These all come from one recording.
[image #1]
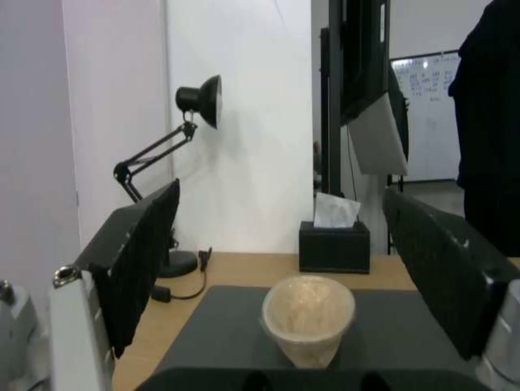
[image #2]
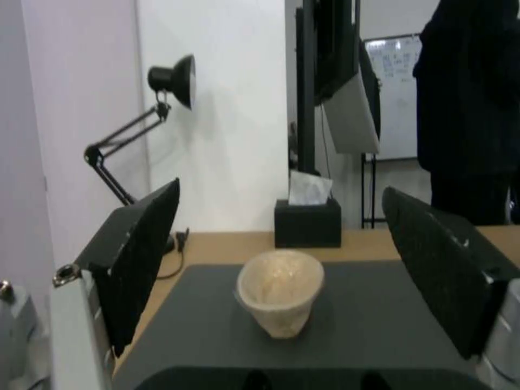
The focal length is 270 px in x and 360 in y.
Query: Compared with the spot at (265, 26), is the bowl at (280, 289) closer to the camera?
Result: yes
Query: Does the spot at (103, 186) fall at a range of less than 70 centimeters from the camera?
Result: no
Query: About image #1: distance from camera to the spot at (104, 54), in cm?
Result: 99.3 centimeters
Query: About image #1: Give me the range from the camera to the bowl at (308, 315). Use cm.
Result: 50.9 centimeters
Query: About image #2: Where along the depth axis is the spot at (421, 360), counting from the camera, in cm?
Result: 39.4 centimeters
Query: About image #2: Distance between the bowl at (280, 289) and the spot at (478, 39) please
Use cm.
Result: 122.8 centimeters
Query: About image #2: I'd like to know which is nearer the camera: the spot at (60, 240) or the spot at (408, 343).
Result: the spot at (408, 343)
